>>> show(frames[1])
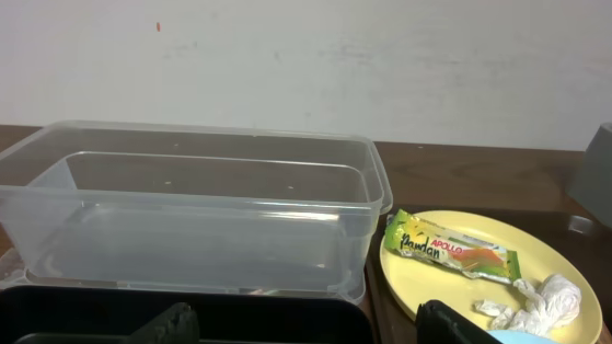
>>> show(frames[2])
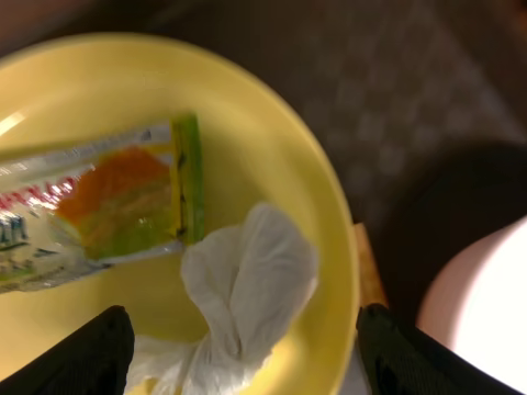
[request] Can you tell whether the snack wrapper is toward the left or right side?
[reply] Left.
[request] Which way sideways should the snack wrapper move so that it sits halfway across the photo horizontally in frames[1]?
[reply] Left.
